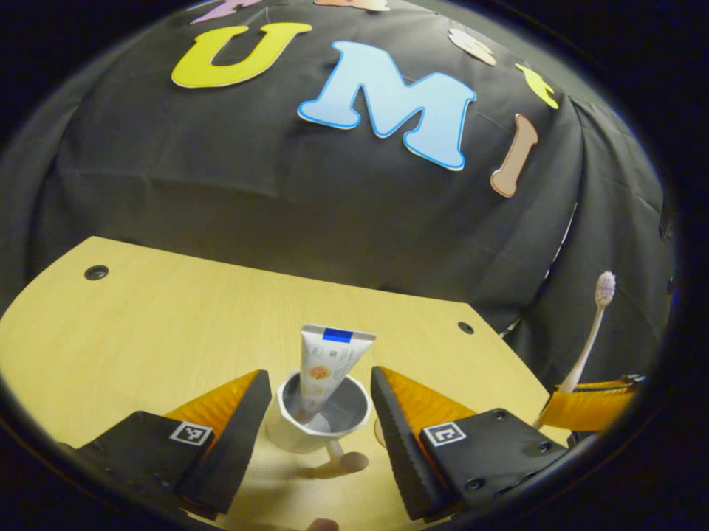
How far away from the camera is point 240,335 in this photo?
0.31 m

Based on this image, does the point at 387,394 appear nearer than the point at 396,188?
Yes

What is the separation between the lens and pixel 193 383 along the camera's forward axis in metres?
0.20

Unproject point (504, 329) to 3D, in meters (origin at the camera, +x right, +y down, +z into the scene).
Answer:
(0.622, 0.282, 0.795)

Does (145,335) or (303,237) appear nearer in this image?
(145,335)

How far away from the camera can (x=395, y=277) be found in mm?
607

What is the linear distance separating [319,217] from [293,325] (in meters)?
0.25

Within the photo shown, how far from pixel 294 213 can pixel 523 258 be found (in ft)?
2.29

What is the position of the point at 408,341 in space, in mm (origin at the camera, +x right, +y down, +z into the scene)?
(115, 175, 452)

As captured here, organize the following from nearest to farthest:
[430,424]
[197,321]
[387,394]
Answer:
[430,424], [387,394], [197,321]

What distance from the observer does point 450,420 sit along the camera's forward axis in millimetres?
76

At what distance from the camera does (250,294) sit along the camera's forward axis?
0.41 metres

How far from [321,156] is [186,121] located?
28.4cm

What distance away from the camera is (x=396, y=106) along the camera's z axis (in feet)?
1.18

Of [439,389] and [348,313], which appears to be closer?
[439,389]

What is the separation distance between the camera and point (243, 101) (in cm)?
29.2

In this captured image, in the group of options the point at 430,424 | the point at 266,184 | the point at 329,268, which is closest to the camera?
the point at 430,424

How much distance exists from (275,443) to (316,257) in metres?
0.42

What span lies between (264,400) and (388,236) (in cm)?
46.9

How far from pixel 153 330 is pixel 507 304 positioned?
39.39 inches

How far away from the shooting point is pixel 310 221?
0.47m

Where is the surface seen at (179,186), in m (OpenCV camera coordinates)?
(-0.335, -0.185, 0.346)

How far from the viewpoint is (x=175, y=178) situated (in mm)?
334
